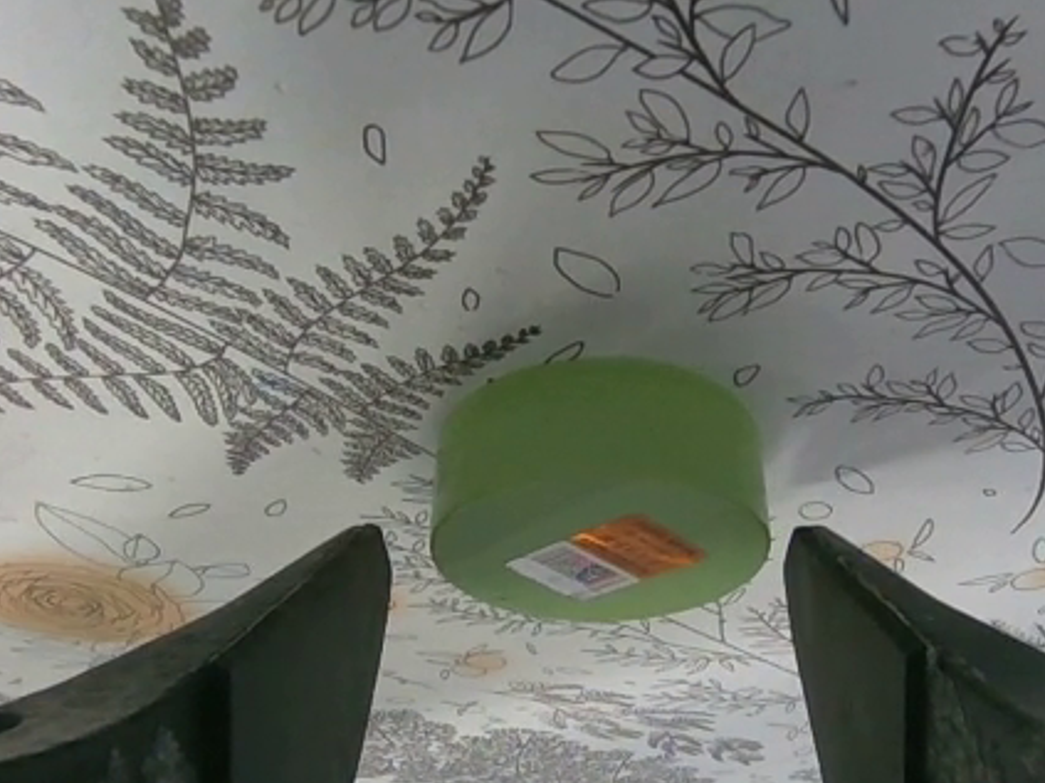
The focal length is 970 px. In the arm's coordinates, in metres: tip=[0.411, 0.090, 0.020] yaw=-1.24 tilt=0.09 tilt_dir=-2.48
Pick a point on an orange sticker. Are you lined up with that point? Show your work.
Orange sticker: at (633, 542)
Spot straight below the gripper: (578, 541)
Error right in the picture: about 0.008 m
Error up in the picture: about 0.009 m
Picture right, in the arm's axes = (cos(yaw), sin(yaw)) = (cos(-1.24), sin(-1.24)) = (0.325, -0.946)
Picture up, in the arm's axes = (-sin(yaw), cos(yaw)) = (0.946, 0.325)
Move = error right * picture right + error up * picture up = 0.008 * (0.325, -0.946) + 0.009 * (0.946, 0.325) = (0.011, -0.005) m
New position = tip + move = (0.411, 0.090) + (0.011, -0.005) = (0.422, 0.085) m
Distance to move = sqrt(0.011^2 + (-0.005)^2) = 0.012 m
Lined up (within 0.02 m)? 0.012 < 0.02, so yes
